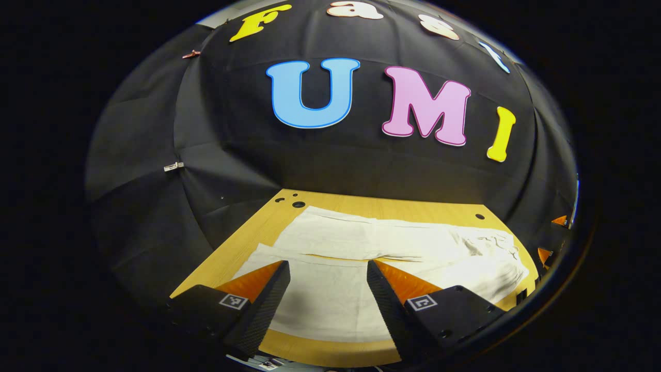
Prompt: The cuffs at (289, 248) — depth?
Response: 16.6in

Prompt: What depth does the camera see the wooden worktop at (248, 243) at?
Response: 16.9in

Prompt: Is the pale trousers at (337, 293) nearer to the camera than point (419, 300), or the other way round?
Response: Point (419, 300)

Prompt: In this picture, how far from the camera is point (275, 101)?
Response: 18.7in

